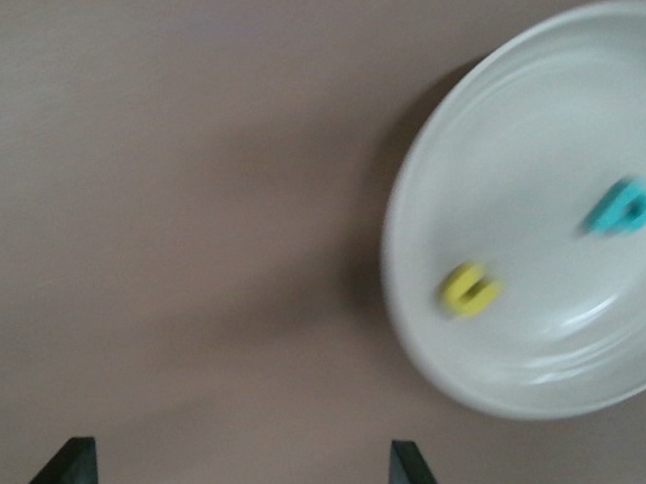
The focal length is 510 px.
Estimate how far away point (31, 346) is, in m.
0.254
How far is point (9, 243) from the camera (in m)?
0.237
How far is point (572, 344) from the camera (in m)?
0.276
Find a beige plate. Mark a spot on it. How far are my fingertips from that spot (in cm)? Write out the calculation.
Where the fingertips would meet: at (247, 452), depth ~ 16.4 cm
Beige plate: at (538, 98), depth ~ 23.4 cm
Ahead = object depth - fingertip depth = 23.4 - 16.4 = 7.0 cm
Right of the fingertips ~ 13.2 cm
Down from the fingertips ~ -14.0 cm
Distance = sqrt(ahead**2 + right**2 + down**2) = sqrt(7.0**2 + 13.2**2 + (-14.0)**2) = 20.5 cm
